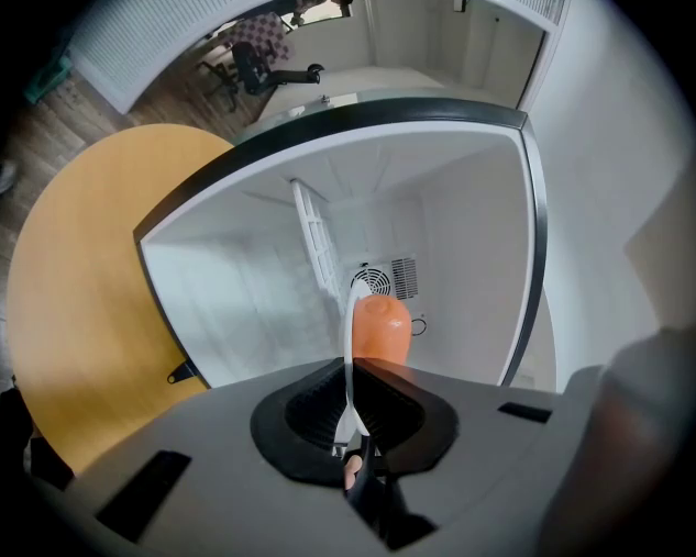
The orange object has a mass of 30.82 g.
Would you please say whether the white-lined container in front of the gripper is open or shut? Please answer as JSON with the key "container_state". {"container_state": "open"}
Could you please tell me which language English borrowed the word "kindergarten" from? German
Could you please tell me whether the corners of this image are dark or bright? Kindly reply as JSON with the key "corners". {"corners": "dark"}
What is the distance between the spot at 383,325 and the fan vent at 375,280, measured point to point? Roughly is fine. 0.21 metres
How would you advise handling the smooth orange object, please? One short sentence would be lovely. Grip it gently but securely around its sides, as its smooth surface may be slippery.
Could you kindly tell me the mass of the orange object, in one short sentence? The orange object has a mass of 30.82 g.
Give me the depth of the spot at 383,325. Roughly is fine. 0.11 metres
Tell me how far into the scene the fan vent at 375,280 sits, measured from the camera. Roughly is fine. 0.32 metres
